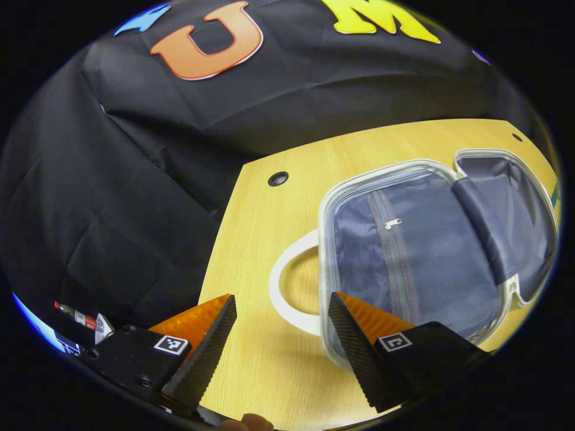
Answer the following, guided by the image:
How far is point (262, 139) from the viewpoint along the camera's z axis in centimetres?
52.0

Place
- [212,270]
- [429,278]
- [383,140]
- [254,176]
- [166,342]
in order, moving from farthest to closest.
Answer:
[254,176]
[383,140]
[212,270]
[429,278]
[166,342]

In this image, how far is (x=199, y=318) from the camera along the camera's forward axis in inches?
3.51

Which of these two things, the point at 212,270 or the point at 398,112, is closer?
the point at 212,270

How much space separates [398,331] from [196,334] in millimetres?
105

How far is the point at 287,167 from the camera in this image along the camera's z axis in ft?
1.476

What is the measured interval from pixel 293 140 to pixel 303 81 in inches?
8.11

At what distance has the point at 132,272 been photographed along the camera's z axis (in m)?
0.393

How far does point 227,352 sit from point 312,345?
123 millimetres

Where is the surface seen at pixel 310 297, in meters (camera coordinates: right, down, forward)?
(0.029, 0.116, 0.216)

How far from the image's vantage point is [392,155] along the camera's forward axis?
34.0cm

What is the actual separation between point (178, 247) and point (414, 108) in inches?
34.90

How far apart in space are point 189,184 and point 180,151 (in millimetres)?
134

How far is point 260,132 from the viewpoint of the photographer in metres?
0.503

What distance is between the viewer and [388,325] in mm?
78

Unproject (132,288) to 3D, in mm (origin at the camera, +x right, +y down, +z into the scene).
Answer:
(-446, 235, 378)

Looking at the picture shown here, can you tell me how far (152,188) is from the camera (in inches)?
18.80

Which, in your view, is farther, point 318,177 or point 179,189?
point 179,189

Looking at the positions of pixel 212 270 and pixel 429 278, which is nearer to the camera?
pixel 429 278

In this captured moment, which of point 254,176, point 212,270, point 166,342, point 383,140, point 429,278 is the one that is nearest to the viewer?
point 166,342

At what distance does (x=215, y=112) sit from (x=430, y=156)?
554 millimetres

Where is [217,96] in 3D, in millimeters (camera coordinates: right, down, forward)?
(-189, -373, 402)

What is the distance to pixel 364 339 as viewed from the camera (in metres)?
0.070
